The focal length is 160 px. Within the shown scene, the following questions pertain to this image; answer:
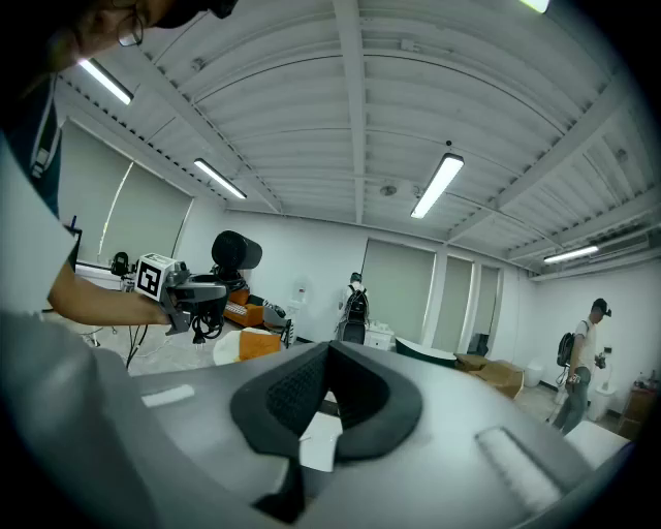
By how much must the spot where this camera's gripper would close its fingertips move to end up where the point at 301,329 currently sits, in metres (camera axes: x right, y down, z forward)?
(-0.596, 1.323, 3.143)

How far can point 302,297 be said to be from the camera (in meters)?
3.19

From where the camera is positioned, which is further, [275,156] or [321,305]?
[321,305]

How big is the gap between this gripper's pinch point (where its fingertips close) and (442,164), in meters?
1.72

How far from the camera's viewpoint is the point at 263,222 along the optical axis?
3.82m

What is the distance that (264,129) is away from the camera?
1458 millimetres

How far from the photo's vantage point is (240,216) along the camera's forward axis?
156.44 inches

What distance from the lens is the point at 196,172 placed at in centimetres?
255.9

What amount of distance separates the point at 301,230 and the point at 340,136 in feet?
7.82

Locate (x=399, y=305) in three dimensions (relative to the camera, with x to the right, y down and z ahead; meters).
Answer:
(1.512, 0.846, 3.144)

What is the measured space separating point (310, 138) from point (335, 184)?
2.987 feet

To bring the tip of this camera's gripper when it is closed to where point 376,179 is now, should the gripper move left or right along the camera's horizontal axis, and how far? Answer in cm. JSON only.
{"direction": "right", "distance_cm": 62.2}

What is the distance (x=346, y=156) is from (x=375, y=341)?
9.198 ft

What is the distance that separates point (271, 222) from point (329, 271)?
1.98 m

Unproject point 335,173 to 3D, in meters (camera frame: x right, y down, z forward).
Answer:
(0.092, -1.341, 2.063)

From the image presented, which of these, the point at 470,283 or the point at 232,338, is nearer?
the point at 232,338

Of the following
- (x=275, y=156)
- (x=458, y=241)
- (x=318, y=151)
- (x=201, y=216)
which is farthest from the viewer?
(x=201, y=216)

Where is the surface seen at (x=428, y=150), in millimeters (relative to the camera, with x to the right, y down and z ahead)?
(1054, -1229, 1272)

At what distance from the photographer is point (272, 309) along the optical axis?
235.7 centimetres

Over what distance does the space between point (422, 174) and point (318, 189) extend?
170.4cm

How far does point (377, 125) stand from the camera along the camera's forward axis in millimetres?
1186

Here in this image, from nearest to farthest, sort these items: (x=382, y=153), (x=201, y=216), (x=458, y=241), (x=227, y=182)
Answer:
(x=382, y=153), (x=227, y=182), (x=458, y=241), (x=201, y=216)

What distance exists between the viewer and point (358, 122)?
1.07 metres

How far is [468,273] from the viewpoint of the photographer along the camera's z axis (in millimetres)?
2923

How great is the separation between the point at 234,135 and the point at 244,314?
299.5 centimetres

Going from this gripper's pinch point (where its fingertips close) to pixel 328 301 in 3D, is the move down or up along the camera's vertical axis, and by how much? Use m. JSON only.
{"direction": "down", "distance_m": 0.693}

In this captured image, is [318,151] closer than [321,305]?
Yes
